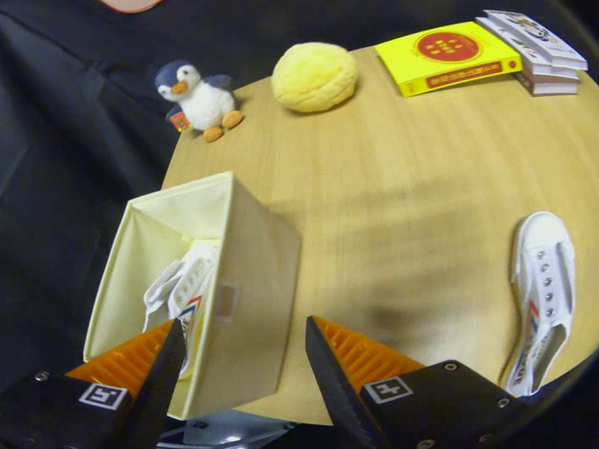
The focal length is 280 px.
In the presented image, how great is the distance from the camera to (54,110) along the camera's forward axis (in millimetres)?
612

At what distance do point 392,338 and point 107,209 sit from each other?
991 millimetres

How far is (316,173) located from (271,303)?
0.807ft

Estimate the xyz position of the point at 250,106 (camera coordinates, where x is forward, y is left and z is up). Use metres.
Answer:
(0.607, 0.106, 0.323)

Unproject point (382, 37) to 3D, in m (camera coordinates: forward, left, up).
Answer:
(0.527, -0.243, 0.518)

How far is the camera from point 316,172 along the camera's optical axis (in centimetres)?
44.4

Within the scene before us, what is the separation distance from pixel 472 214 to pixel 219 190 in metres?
0.310

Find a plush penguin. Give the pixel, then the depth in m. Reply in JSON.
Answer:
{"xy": [198, 99], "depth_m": 0.524}

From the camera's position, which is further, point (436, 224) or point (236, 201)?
point (436, 224)

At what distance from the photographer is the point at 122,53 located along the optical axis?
2.009 feet

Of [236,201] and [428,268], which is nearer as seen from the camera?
[236,201]

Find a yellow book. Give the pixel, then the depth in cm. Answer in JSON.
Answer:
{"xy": [446, 56], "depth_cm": 35.3}

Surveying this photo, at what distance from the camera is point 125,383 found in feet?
0.235

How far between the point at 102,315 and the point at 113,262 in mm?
87

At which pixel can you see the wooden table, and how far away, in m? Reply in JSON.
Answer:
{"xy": [410, 183], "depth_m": 0.367}

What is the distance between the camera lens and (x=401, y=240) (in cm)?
34.2

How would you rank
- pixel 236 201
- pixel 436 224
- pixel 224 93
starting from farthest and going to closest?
pixel 224 93
pixel 436 224
pixel 236 201

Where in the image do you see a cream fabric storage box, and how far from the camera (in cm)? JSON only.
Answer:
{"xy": [248, 293], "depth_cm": 25.4}

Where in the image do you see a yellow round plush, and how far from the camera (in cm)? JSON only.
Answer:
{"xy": [313, 76], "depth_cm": 40.8}

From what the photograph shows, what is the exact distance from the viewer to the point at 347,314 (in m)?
0.330

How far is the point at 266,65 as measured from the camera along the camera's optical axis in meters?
0.672

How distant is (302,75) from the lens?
0.410 m
